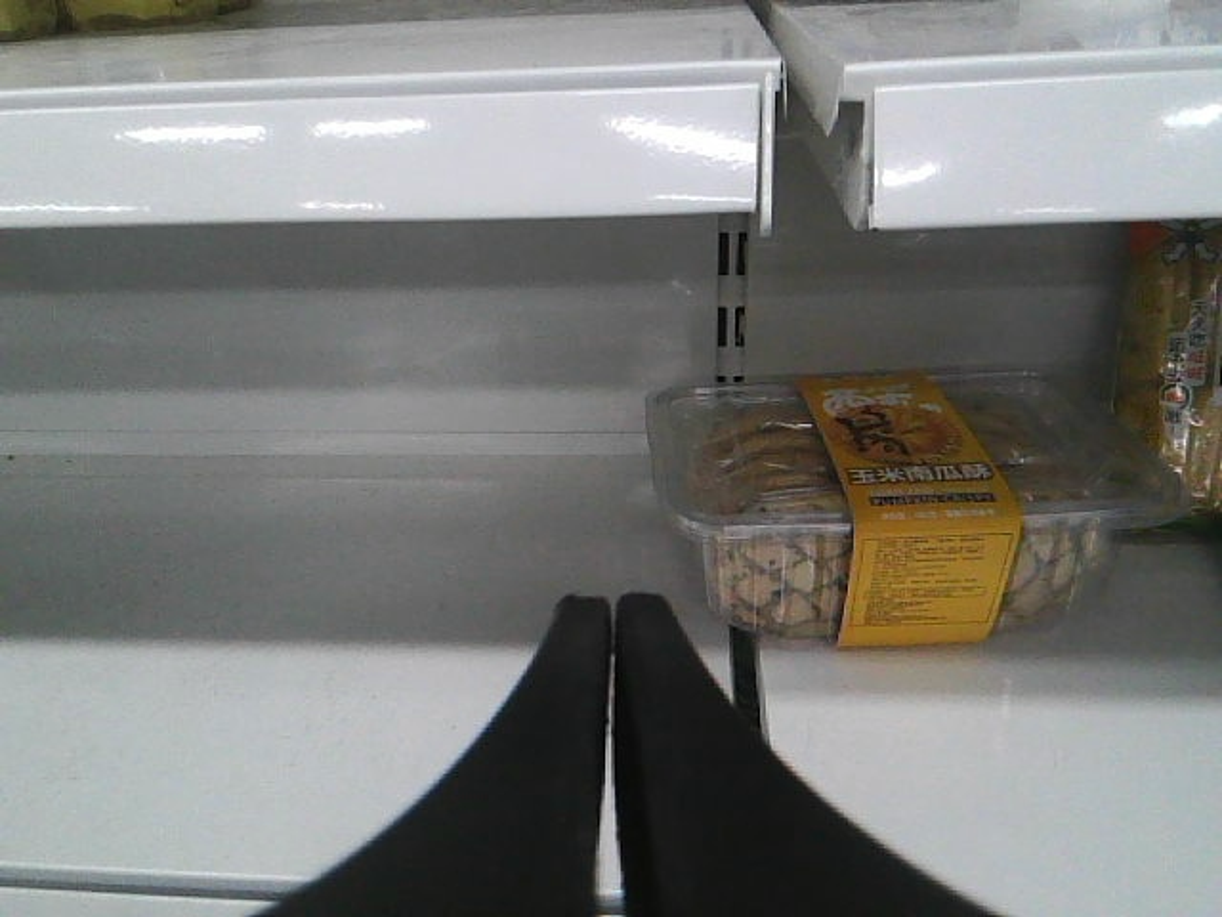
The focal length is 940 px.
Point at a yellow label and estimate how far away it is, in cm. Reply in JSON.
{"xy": [936, 511], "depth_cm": 40.6}
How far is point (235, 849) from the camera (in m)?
0.381
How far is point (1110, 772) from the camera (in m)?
0.386
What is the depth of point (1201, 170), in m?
0.184
